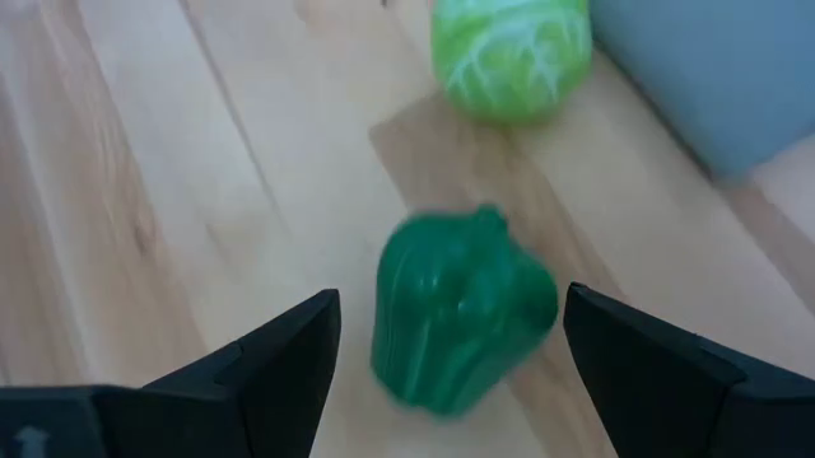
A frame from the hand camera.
| the green toy pepper observed depth | 100 millimetres |
| claw alignment to the green toy pepper | right by 3 millimetres; up by 9 millimetres |
